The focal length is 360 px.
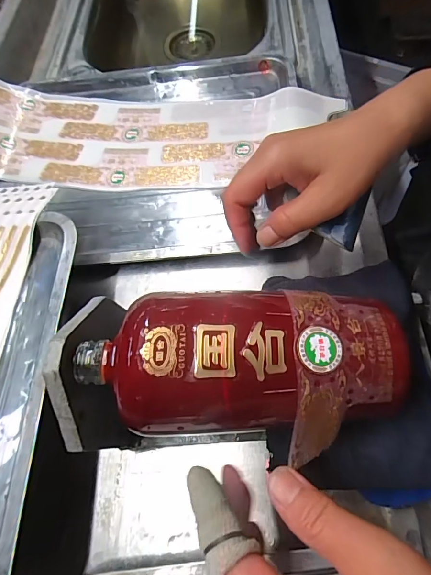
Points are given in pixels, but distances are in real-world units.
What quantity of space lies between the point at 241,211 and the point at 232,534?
0.598 feet

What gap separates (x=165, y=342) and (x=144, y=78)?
0.43 m

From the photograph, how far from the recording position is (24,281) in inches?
13.47

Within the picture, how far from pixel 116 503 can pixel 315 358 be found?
21.7cm

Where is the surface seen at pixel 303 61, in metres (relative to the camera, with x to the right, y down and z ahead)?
(0.120, -0.307, 0.451)

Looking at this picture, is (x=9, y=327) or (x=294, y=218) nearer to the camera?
(x=294, y=218)

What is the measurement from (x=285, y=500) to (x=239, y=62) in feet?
1.58

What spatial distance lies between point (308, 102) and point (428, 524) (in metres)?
0.42

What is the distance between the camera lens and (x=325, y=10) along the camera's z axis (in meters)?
0.48

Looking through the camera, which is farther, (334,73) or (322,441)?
(334,73)

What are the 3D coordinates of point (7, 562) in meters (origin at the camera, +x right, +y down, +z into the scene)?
(-0.120, 0.158, 0.244)

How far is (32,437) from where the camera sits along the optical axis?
0.886 ft

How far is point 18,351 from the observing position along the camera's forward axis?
31.6 centimetres

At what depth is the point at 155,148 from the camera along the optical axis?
1.440 feet

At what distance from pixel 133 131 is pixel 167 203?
127mm

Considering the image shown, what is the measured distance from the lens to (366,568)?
160 millimetres

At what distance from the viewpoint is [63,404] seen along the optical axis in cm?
22.8

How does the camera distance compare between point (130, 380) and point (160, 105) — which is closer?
point (130, 380)

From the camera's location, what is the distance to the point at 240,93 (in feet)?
1.47

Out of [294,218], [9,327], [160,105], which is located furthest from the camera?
[160,105]

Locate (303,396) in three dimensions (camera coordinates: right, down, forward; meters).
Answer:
(0.048, 0.056, 0.196)

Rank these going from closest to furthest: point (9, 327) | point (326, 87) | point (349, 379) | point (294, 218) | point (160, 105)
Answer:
1. point (349, 379)
2. point (294, 218)
3. point (9, 327)
4. point (326, 87)
5. point (160, 105)

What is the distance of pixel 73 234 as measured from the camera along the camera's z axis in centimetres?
33.2
